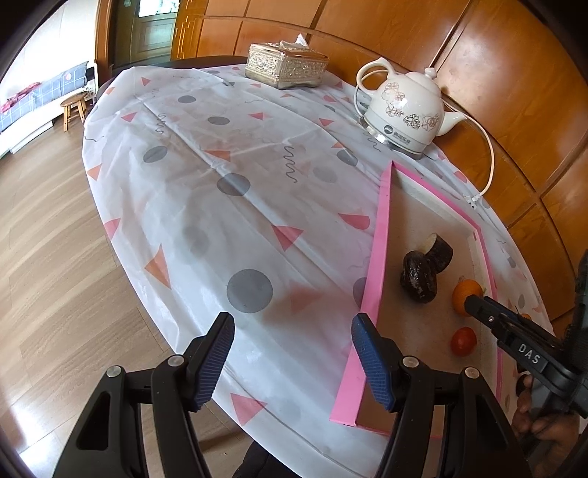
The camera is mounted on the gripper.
[request] Which is at less depth: point (414, 106) or point (243, 273)?
[reply] point (243, 273)
[request] In terms of distance from the camera, does point (318, 194) exceed point (430, 186)? Return a boolean.
[reply] False
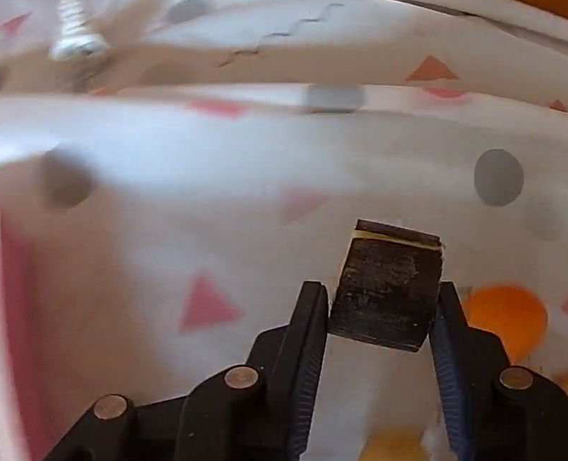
[request] Which is at less depth: point (124, 159) or point (434, 459)?
[reply] point (434, 459)
[request] In terms of distance from the camera, does point (148, 274) exceed point (258, 5)? Return a boolean.
[reply] False
